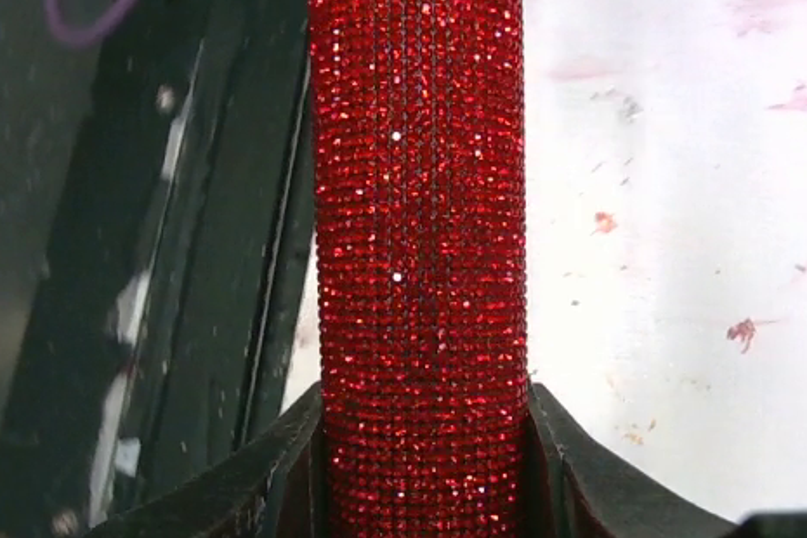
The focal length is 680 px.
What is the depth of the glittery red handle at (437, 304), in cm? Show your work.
Actual span: about 3.4 cm
Edge pixels: (322, 307), (523, 303)
Apparent span = sqrt((523 - 322)^2 + (307 - 303)^2) = 201 px
Depth = focal length * actual span / apparent span = 680 * 3.4 / 201 = 11.5 cm
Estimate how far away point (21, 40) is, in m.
0.415
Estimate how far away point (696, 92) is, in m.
0.395
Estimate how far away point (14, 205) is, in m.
0.384
